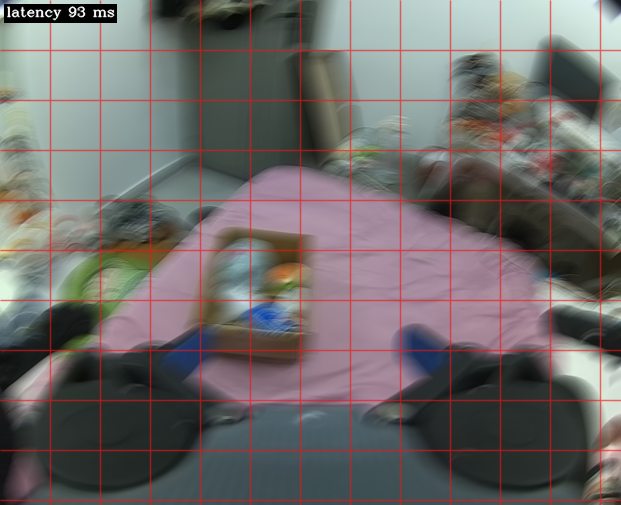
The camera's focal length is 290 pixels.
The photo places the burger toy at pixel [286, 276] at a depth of 48 cm.
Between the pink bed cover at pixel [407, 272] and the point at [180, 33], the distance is 154 cm.
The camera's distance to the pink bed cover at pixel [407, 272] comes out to 57 cm.
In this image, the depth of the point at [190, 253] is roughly 54 cm.
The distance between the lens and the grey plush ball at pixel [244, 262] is 45 cm.
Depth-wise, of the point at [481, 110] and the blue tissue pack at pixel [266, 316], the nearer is the blue tissue pack at pixel [266, 316].
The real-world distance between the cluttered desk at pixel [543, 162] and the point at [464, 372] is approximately 79 cm.
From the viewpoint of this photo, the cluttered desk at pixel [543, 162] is 54 cm away.
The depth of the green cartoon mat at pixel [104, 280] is 96 cm.
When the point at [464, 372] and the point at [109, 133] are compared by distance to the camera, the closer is the point at [464, 372].
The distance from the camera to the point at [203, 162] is 162 cm.
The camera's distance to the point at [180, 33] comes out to 105 cm.
